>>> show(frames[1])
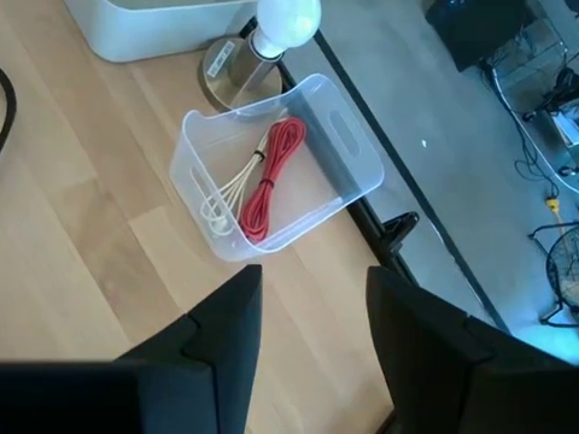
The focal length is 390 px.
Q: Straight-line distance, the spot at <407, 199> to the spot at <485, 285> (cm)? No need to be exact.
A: 62cm
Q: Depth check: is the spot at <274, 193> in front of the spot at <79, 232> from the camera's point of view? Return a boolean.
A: false
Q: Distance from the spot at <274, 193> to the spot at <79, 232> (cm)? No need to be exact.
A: 20cm
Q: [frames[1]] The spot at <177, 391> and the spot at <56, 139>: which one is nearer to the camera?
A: the spot at <177, 391>
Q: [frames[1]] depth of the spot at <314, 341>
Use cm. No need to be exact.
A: 41cm
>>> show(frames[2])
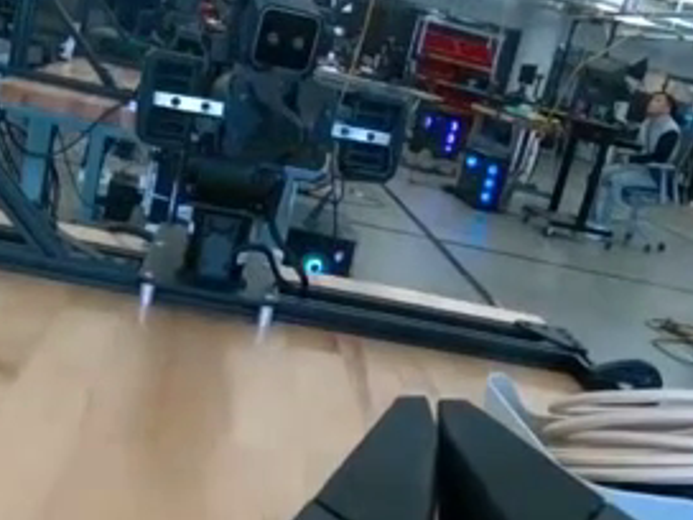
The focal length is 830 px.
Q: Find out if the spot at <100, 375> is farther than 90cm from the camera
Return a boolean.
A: false
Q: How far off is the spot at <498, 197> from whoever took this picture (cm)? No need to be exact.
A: 502cm
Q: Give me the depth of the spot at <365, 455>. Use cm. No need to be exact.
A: 9cm
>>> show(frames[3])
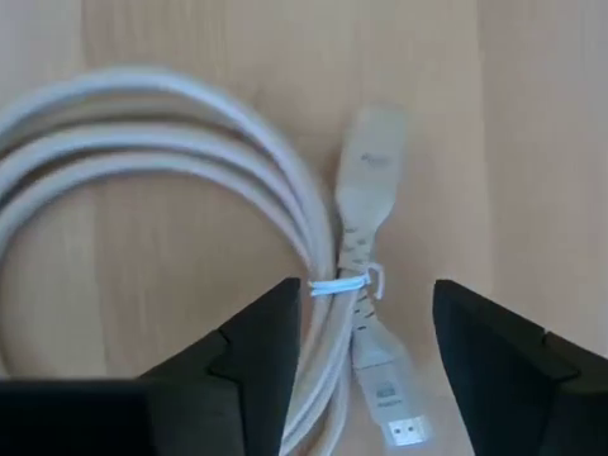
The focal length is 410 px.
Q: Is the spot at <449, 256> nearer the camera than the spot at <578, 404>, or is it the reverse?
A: the spot at <578, 404>
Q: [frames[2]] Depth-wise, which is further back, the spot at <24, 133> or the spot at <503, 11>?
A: the spot at <503, 11>
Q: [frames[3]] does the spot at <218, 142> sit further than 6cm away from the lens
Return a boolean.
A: true
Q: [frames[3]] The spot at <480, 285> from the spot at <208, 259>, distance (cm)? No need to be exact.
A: 10cm
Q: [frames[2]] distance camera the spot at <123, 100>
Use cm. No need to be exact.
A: 204cm
